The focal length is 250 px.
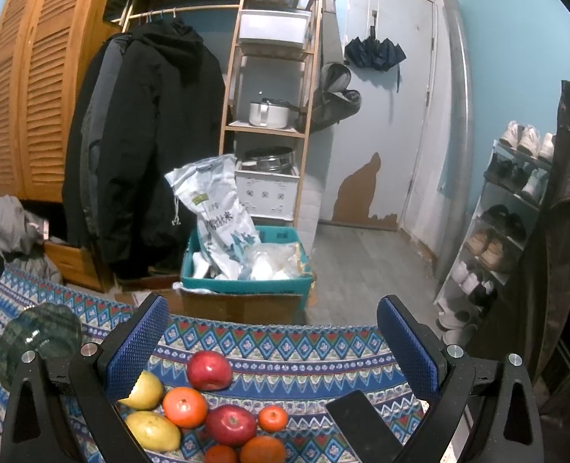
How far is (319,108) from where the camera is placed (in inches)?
32.32

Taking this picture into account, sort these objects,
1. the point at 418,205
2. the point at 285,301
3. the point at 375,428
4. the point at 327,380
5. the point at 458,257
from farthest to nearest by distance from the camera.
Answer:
the point at 418,205
the point at 458,257
the point at 285,301
the point at 327,380
the point at 375,428

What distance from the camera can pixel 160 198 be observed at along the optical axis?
686mm

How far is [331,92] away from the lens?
2.560 feet

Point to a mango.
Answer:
(152, 431)

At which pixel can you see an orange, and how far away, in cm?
(185, 407), 26.3 cm

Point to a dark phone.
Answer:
(361,427)

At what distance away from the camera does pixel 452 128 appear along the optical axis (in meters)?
1.303

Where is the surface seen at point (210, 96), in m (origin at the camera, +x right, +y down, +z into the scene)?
(-0.270, -0.495, 0.800)

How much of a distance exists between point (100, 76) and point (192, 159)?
0.417 m

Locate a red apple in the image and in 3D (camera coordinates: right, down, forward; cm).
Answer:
(208, 370), at (-10.9, 20.3, 31.4)

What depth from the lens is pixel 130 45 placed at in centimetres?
47.9

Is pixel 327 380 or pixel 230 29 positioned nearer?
pixel 327 380

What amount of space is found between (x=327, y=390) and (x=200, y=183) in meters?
0.568

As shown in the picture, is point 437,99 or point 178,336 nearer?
point 178,336

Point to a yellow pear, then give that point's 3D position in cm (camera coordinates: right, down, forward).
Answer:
(144,390), at (-19.2, 22.4, 25.8)

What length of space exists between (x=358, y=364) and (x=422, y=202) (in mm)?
1581

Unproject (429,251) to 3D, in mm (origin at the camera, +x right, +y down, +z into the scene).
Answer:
(1037, 149, 1583)

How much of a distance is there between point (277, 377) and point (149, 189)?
2.032 ft

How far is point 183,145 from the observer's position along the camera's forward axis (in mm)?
662

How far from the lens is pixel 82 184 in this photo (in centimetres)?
56.5

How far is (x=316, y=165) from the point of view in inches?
45.35
